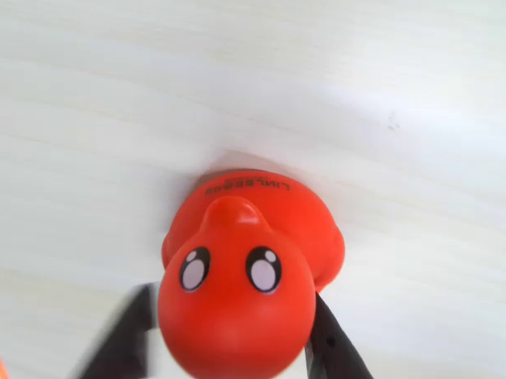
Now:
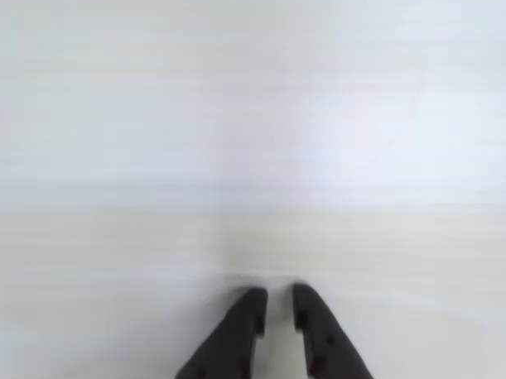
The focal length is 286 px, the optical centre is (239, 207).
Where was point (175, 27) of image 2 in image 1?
out of view
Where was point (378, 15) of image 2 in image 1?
out of view
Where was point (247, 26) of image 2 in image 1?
out of view
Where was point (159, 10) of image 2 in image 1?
out of view
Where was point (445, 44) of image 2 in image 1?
out of view
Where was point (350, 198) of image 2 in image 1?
out of view
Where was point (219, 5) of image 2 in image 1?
out of view
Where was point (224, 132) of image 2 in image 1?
out of view
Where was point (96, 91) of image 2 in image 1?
out of view
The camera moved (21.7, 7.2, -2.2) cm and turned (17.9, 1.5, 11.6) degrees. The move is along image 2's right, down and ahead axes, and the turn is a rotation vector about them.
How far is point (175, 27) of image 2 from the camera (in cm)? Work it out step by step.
Same point in image 1: out of view, so can't triangulate
Depth by eye ~ 12.1 cm
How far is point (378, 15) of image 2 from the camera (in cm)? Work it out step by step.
Same point in image 1: out of view, so can't triangulate
Depth by eye ~ 11.8 cm
